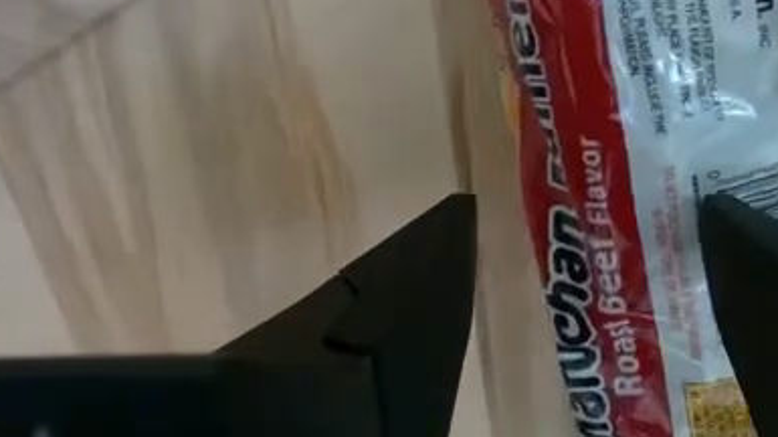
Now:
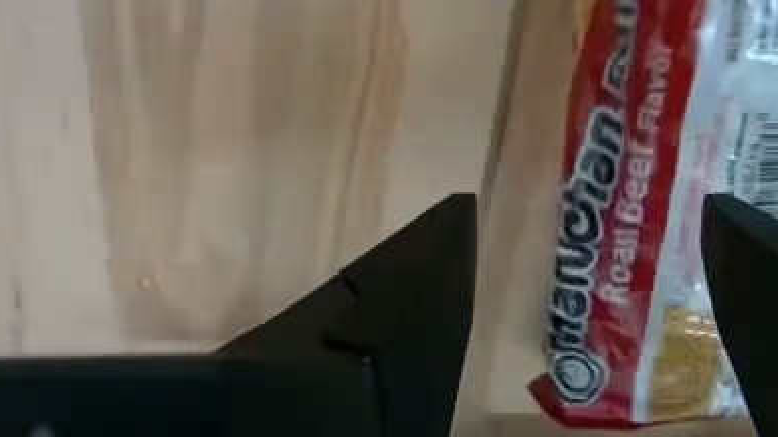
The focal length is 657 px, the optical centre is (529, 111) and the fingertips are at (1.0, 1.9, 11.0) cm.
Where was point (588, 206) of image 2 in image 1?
[572, 307]
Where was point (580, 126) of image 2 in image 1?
[542, 228]
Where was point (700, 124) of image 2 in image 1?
[651, 201]
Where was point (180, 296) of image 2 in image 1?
out of view
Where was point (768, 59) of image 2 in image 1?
[700, 118]
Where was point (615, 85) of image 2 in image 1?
[560, 183]
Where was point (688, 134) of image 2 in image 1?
[643, 214]
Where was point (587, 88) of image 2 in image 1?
[536, 190]
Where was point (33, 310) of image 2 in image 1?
out of view
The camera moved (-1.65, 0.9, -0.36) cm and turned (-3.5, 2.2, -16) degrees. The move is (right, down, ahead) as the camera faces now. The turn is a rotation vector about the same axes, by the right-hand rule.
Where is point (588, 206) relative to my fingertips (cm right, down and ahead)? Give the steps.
Same point in image 1: (572, 307)
Lens distortion: small
With the camera's turn undone = (572, 307) rotated by (3.5, -2.2, 16) degrees = (497, 265)
Disparity in x = 497 - 588 = -91 px
Pixels from centre = 497 - 529 = -32 px
Depth = (focal length * move right - pixels from centre * move ahead) / disparity = (657 * (-1.65) - (-32) * (-0.36)) / (-91) = (-1084.05 - 11.52) / (-91) = -1095.57 / (-91) = 12.0 cm
Right of the camera = (x - centre x) * depth / focal length = (588 - 529) * 12.0 / 657 = 1.1 cm
Down from the camera = (y - centre y) * depth / focal length = (206 - 111) * 12.0 / 657 = 1.7 cm
From the fingertips = (right, down, depth) - fingertips = (1.1, 1.7, 12.0) - (1.0, 1.9, 11.0) = (0.1, -0.2, 1.0) cm
If I closed now, would that point be between the fingertips? maybe
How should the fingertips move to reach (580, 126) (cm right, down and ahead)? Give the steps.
Same point in image 1: (542, 228)
Lens distortion: small
With the camera's turn undone = (542, 228) rotated by (3.5, -2.2, 16) degrees = (490, 183)
Disparity in x = 490 - 580 = -90 px
Pixels from centre = 490 - 529 = -39 px
Depth = (focal length * move right - pixels from centre * move ahead) / disparity = (657 * (-1.65) - (-39) * (-0.36)) / (-90) = (-1084.05 - 14.04) / (-90) = -1098.09 / (-90) = 12.2 cm
Right of the camera = (x - centre x) * depth / focal length = (580 - 529) * 12.2 / 657 = 0.9 cm
Down from the camera = (y - centre y) * depth / focal length = (126 - 111) * 12.2 / 657 = 0.3 cm
From the fingertips = (right, down, depth) - fingertips = (0.9, 0.3, 12.2) - (1.0, 1.9, 11.0) = (-0.1, -1.6, 1.2) cm
If I closed now, would that point be between the fingertips? no
